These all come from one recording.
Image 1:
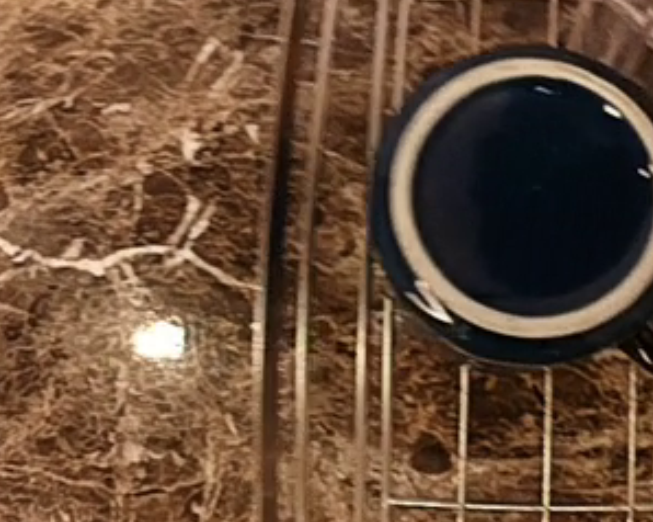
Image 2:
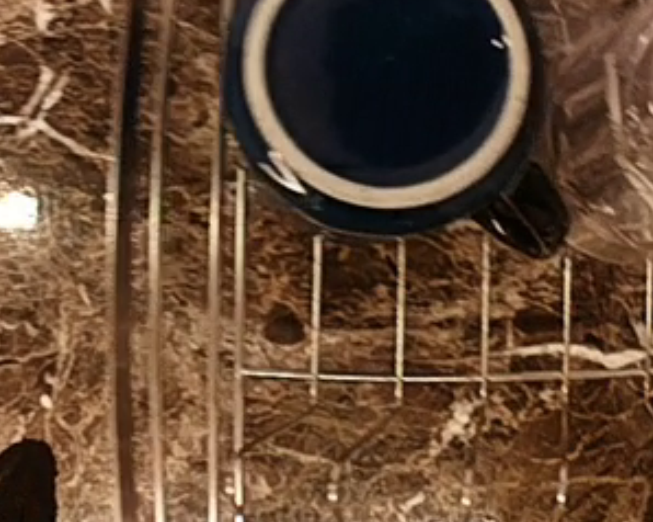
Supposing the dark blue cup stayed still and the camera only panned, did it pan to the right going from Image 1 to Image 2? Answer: Yes
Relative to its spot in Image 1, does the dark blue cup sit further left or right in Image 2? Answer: Left
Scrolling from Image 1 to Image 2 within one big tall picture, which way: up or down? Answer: Down
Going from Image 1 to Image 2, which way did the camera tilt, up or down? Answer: Down
